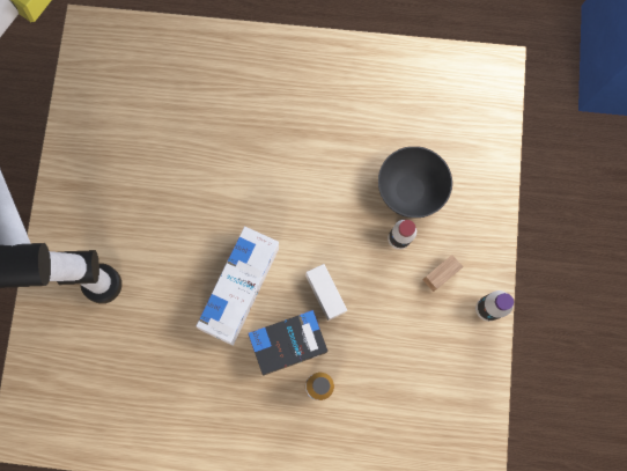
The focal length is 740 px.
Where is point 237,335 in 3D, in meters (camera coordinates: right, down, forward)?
(-0.143, 0.189, 1.398)

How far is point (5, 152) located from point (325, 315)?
148.2 centimetres

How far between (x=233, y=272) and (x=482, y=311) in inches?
18.47

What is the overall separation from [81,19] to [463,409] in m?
1.097

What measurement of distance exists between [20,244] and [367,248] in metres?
0.713

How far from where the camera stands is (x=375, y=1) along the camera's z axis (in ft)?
8.426

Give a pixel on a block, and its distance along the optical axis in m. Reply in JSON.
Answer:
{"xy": [326, 292], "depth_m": 1.396}

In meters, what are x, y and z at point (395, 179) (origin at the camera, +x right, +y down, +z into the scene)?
(0.160, -0.109, 1.487)

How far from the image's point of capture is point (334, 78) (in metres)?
1.534

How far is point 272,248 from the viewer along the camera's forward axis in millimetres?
1375

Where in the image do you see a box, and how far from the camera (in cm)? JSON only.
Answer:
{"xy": [288, 343], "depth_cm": 135.1}

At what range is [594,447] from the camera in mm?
2282

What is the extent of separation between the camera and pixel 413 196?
1.483m

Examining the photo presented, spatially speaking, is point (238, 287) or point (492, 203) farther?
point (492, 203)

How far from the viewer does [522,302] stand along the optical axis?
7.766 feet

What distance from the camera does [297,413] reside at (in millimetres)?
1384

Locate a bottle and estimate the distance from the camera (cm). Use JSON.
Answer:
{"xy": [319, 387], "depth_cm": 129.3}

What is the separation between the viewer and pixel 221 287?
53.31 inches
